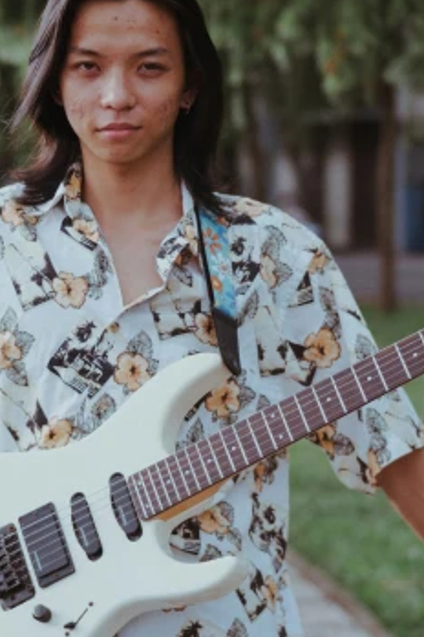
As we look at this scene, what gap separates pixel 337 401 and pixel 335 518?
265 inches

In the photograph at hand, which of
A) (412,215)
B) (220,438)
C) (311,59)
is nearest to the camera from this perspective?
(220,438)

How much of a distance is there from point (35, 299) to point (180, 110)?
15.4 inches

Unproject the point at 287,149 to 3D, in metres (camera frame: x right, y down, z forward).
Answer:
(1.20, -2.67, 27.07)

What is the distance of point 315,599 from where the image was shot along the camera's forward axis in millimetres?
7131

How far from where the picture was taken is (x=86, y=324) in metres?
2.47

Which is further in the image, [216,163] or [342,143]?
[342,143]

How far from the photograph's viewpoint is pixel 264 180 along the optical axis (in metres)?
22.7

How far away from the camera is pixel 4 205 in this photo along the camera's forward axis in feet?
8.53

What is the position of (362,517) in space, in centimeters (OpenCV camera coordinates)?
(80, 105, 912)

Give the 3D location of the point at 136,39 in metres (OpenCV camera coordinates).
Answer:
(-0.11, -0.41, 2.52)

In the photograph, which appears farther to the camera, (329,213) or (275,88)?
(329,213)

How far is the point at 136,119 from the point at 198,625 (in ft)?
2.41

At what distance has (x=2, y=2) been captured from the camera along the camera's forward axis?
795cm

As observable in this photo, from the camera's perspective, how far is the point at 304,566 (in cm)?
786

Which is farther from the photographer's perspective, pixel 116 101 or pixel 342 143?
pixel 342 143

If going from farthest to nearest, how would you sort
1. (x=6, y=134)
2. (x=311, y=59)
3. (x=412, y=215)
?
(x=412, y=215) → (x=311, y=59) → (x=6, y=134)

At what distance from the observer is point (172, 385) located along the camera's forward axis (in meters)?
2.39

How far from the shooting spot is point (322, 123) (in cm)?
4036

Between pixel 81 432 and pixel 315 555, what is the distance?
574cm

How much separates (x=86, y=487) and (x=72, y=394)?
0.14 meters

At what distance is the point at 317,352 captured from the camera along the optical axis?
101 inches

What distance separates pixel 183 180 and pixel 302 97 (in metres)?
17.7
